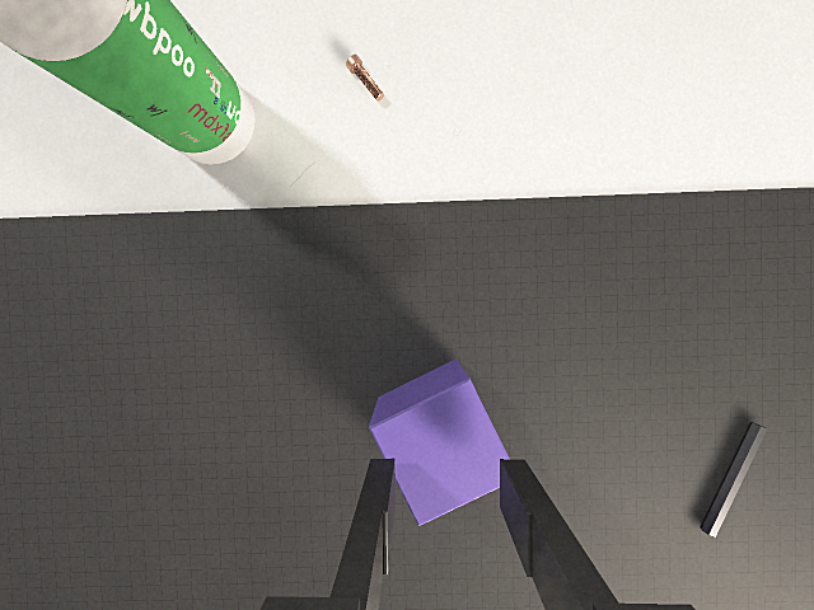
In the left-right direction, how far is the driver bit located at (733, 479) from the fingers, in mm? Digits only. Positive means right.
146

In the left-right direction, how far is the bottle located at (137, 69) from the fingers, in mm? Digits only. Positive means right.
-100

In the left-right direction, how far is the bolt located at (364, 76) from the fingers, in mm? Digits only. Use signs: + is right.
-37

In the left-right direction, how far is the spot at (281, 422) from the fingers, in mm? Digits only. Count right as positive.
-81

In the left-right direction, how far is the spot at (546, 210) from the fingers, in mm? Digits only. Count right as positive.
54

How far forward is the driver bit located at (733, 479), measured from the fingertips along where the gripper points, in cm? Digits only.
5.3

